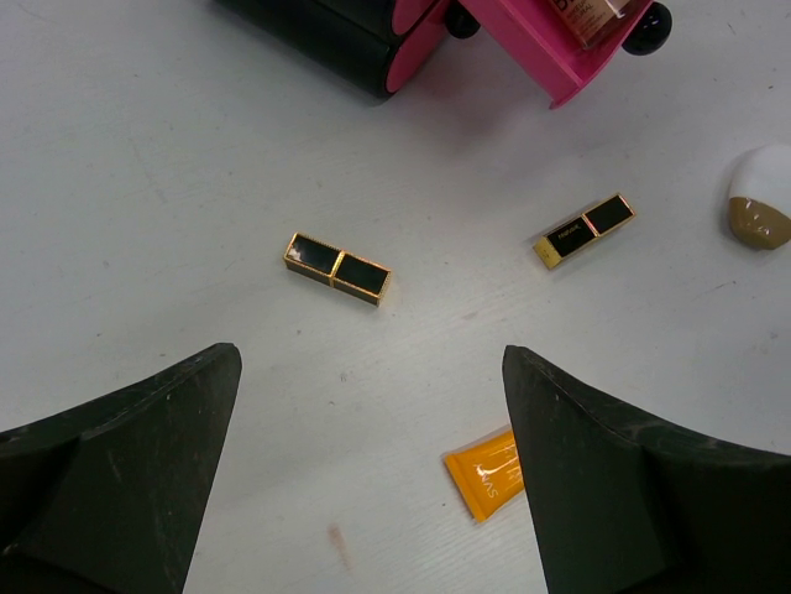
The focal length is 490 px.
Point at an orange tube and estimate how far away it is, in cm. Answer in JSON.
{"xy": [485, 475], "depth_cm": 31.4}
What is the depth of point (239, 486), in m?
0.316
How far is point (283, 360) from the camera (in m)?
0.340
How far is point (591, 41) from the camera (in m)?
0.296
